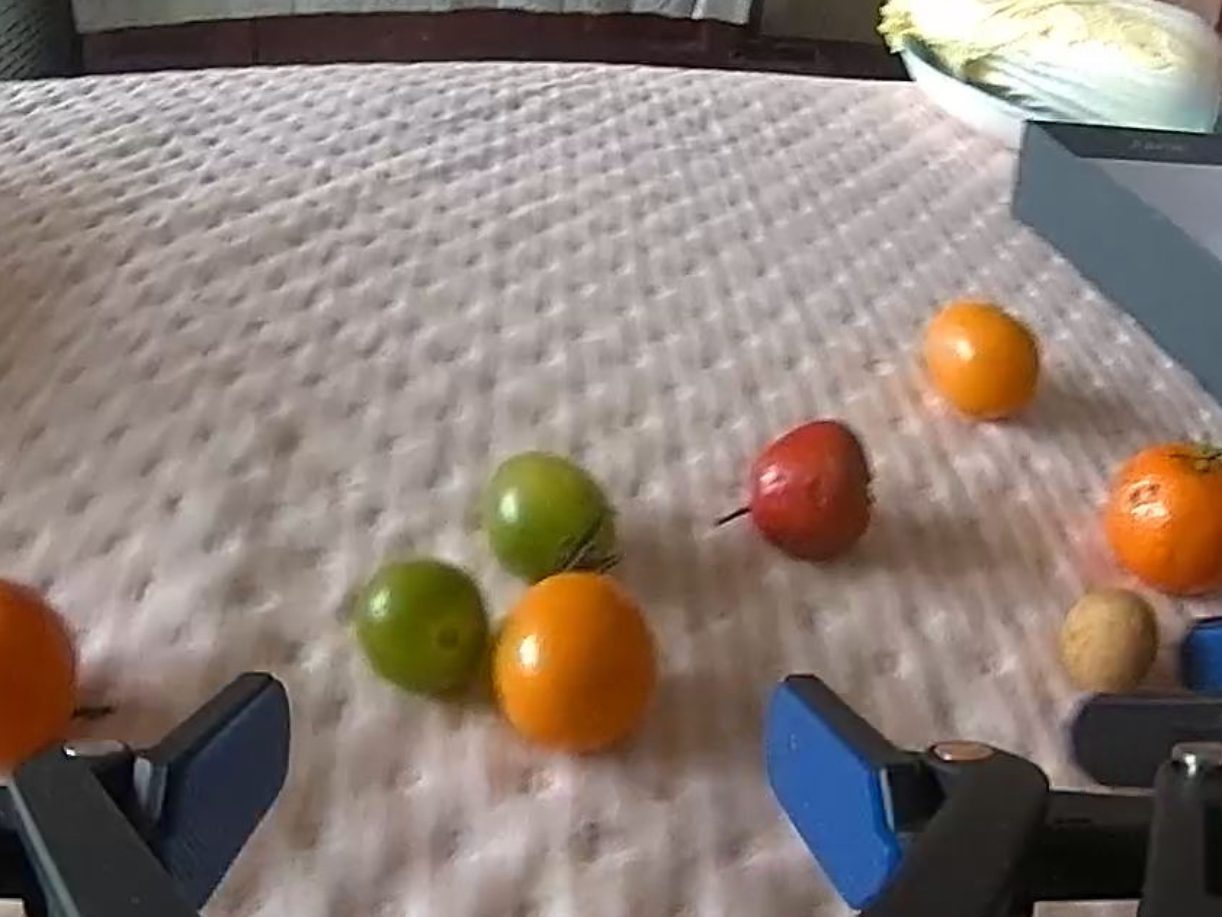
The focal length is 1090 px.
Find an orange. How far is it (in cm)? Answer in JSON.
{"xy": [576, 660], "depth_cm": 19.3}
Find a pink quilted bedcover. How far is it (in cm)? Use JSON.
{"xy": [300, 256], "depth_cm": 37.7}
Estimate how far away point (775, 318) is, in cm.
35.0
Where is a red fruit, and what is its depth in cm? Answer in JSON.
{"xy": [810, 490], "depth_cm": 23.9}
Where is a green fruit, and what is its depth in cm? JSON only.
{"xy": [422, 627], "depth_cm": 20.7}
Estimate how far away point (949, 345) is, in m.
0.297
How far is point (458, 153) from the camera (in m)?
0.461
